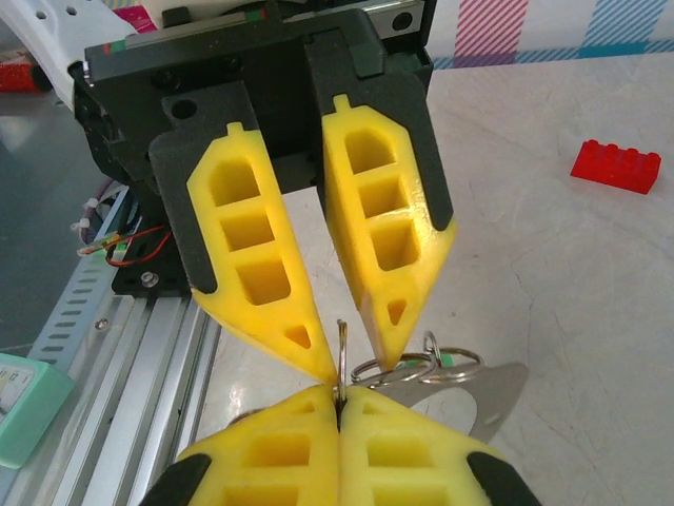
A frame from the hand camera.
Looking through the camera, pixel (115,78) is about 9.9 cm away.
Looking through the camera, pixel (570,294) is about 30.6 cm away.
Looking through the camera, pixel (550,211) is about 36.1 cm away.
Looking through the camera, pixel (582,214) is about 35.5 cm away.
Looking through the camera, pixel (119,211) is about 42.3 cm away.
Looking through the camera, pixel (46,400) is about 27.1 cm away.
